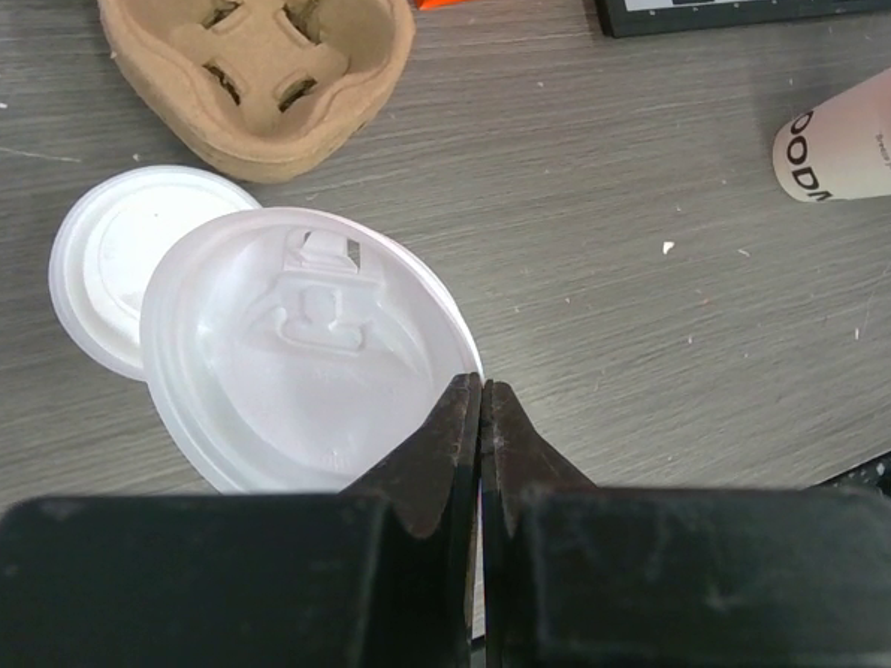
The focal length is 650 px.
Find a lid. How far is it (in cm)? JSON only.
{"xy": [151, 203], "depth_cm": 27.0}
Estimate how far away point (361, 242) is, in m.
0.150
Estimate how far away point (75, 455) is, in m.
0.291
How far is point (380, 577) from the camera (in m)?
0.037
